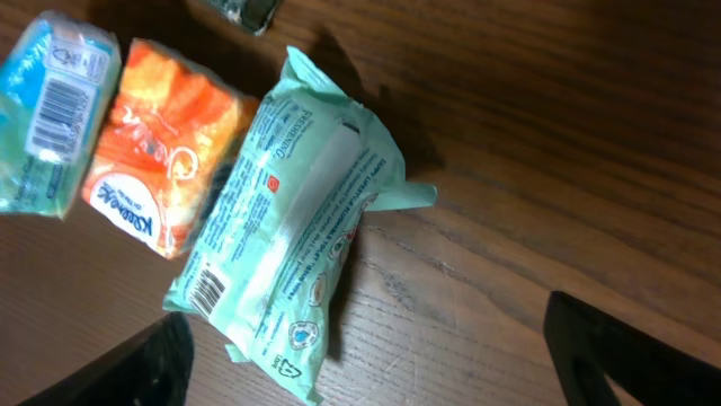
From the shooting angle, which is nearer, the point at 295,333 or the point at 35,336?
the point at 295,333

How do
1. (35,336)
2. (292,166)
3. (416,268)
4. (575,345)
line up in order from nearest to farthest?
(575,345) → (292,166) → (416,268) → (35,336)

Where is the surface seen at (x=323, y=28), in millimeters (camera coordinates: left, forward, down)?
(14, 151, -71)

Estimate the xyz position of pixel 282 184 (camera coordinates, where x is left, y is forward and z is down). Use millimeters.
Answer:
(27, 131, -6)

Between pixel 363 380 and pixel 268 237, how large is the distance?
3.30 inches

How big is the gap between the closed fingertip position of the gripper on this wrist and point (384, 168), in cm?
5.4

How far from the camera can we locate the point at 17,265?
0.659 feet

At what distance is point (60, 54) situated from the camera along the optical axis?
129 mm

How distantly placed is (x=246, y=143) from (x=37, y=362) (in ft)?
0.63

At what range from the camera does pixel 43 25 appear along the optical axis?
0.412 ft

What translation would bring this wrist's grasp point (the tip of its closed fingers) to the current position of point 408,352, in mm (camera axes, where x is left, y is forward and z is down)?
(-23, 65, 31)

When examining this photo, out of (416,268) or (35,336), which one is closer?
(416,268)

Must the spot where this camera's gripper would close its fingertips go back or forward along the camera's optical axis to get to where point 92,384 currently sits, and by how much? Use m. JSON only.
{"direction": "back", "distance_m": 0.031}

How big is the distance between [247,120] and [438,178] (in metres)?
0.08

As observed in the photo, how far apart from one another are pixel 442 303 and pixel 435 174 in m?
0.06

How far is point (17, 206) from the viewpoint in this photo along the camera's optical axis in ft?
0.45

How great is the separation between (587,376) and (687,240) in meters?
0.09

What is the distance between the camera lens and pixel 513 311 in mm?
149

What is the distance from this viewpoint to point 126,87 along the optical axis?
5.52 inches

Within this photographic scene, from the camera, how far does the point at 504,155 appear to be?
0.467 ft

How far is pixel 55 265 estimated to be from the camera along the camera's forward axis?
195 millimetres

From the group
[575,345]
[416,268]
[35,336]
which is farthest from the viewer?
[35,336]

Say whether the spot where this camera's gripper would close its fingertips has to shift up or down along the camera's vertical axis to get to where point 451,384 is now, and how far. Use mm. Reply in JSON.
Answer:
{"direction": "down", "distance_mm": 44}

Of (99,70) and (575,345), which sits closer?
(575,345)

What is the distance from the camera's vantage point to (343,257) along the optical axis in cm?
14.8

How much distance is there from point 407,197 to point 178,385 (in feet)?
0.28

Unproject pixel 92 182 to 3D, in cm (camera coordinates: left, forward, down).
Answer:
(10.8, 14.9, -0.8)
